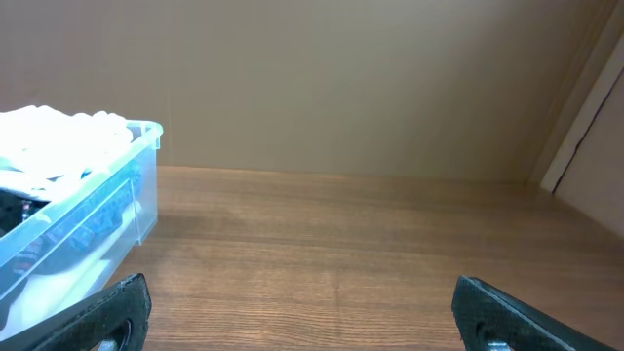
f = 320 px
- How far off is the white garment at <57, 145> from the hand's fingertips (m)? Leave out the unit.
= 0.350
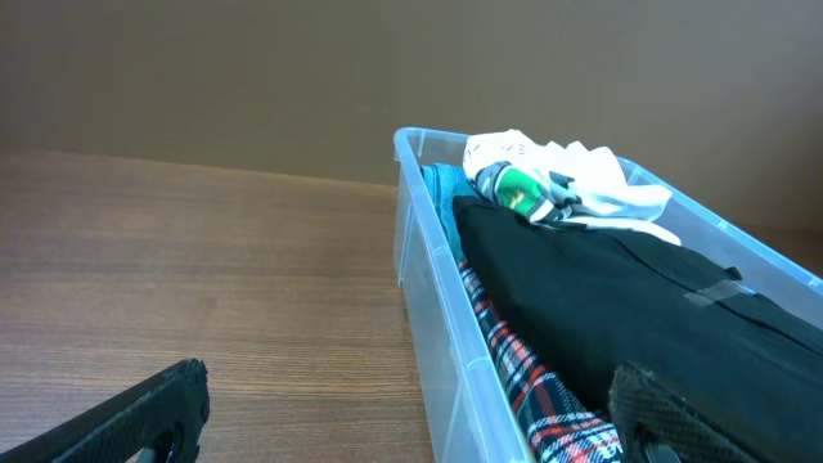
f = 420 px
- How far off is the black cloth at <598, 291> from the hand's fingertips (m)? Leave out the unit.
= 0.182
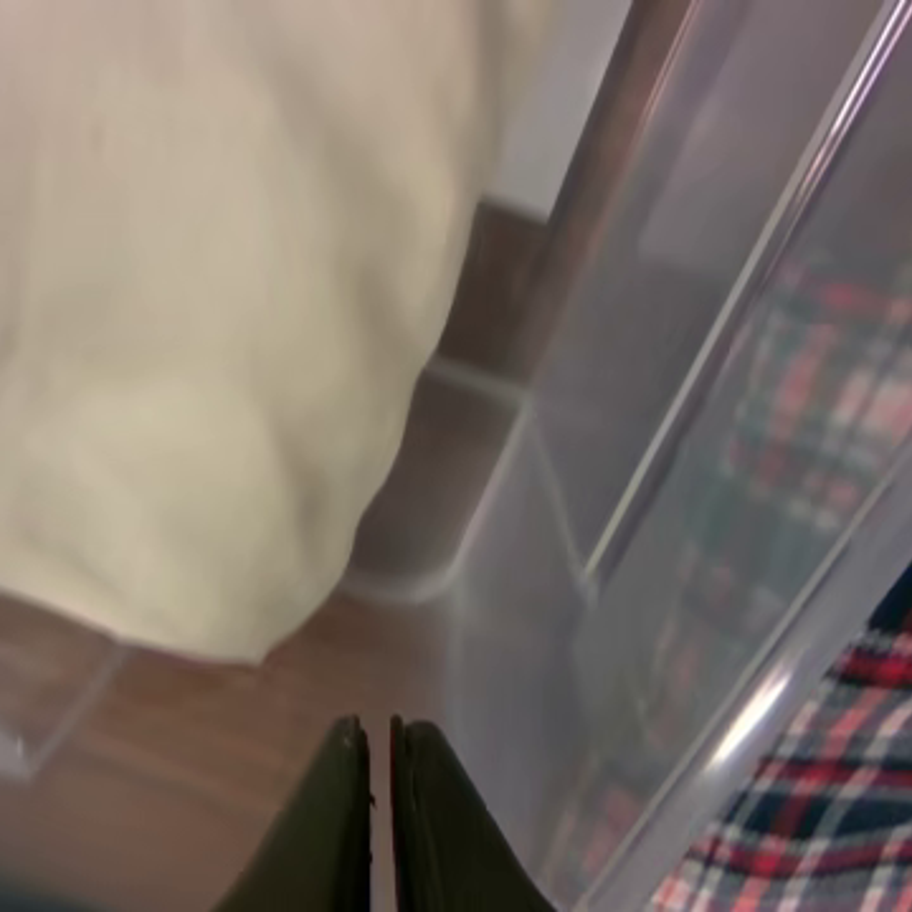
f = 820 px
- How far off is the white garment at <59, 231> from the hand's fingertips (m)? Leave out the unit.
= 0.116
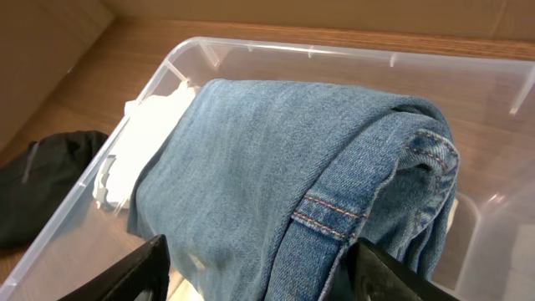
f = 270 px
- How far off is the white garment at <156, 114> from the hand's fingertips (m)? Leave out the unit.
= 0.187
